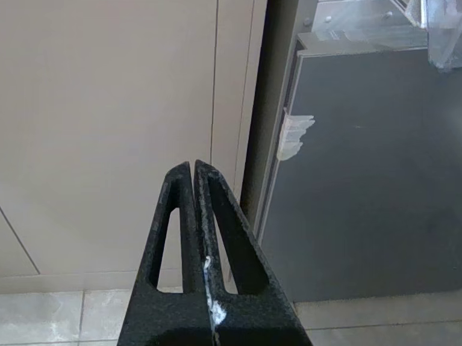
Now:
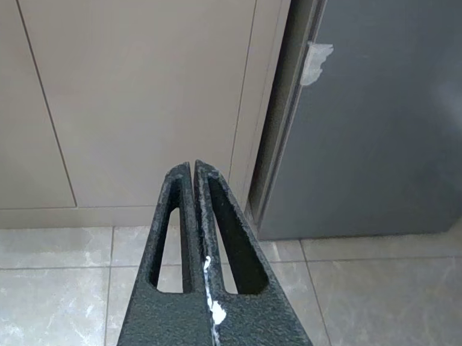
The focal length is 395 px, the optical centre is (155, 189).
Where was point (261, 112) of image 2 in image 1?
[237, 177]
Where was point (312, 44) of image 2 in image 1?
[288, 114]
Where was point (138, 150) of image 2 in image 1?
[98, 219]
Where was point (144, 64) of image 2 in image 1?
[88, 135]
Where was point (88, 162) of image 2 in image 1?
[43, 233]
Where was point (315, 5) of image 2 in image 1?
[287, 71]
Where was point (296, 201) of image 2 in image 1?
[285, 269]
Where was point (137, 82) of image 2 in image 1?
[84, 153]
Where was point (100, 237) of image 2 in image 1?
[69, 305]
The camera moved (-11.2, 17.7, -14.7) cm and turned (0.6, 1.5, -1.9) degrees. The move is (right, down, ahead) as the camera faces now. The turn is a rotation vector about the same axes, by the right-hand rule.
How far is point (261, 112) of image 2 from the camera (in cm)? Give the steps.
In image 1: (237, 177)
Lens distortion: small
With the camera's turn undone = (237, 177) rotated by (-0.6, -1.5, 1.9) degrees = (227, 184)
Disparity in y = 184 - 112 = 72 px
Pixels from centre = 184 - 189 = -5 px
Depth = (focal length × move down - pixels from centre × move ahead) / disparity = (395 × 17.7 - (-5) × (-14.7)) / 72 = (6991.5 - 73.5) / 72 = 6918 / 72 = 96.1 cm
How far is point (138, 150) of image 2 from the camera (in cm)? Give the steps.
In image 1: (98, 219)
Lens distortion: small
With the camera's turn undone = (98, 219) rotated by (-0.6, -1.5, 1.9) degrees = (86, 221)
Disparity in y = 221 - 150 = 71 px
Pixels from centre = 221 - 189 = 32 px
Depth = (focal length × move down - pixels from centre × move ahead) / disparity = (395 × 17.7 - 32 × (-14.7)) / 71 = (6991.5 - (-470.4)) / 71 = 7461.9 / 71 = 105.1 cm
